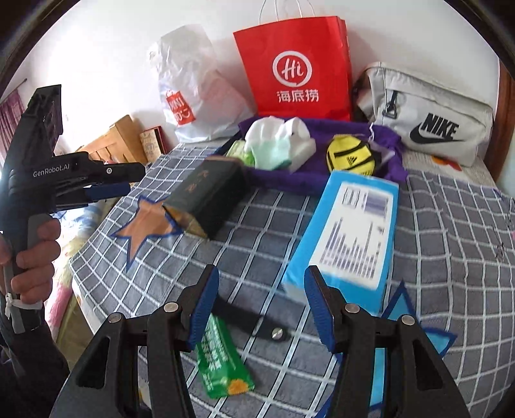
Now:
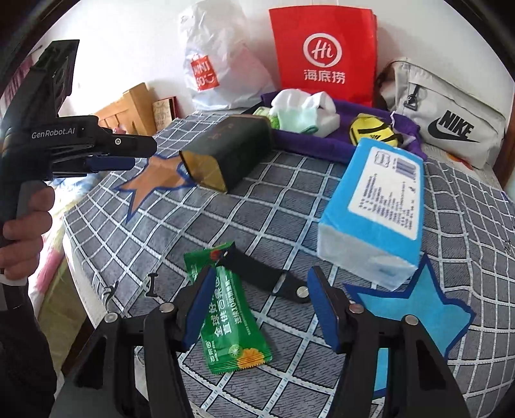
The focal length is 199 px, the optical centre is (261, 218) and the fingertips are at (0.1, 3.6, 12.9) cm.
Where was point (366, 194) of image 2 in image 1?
[328, 244]
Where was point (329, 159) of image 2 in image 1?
[304, 193]
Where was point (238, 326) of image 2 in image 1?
[226, 362]
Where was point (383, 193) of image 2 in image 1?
[347, 240]
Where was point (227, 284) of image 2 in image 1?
[214, 328]
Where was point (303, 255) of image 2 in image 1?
[277, 299]
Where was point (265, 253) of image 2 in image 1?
[245, 299]
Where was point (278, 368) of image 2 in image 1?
[262, 393]
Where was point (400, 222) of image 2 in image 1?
[361, 273]
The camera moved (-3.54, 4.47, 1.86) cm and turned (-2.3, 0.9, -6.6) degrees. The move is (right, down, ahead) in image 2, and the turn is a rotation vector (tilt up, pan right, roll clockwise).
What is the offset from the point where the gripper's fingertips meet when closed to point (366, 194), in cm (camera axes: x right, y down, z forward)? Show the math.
Match in image 1: (328, 244)
Lens distortion: too large to triangulate
Estimated depth: about 15.3 cm
Right of the camera: about 9.0 cm
Down from the camera: about -2.1 cm
From the fingertips = (right, down, depth) - fingertips = (9.0, -2.1, 15.3) - (0.1, 3.6, 12.9) = (8.9, -5.7, 2.4) cm
Between the fingers? no
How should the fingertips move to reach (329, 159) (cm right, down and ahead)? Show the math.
Match in image 1: (304, 193)
Lens distortion: too large to triangulate
Estimated depth: about 27.1 cm
Right of the camera: about 10.0 cm
Down from the camera: about -8.7 cm
From the fingertips = (right, down, depth) - fingertips = (10.0, -8.7, 27.1) - (0.1, 3.6, 12.9) = (9.9, -12.3, 14.2) cm
Between the fingers? no
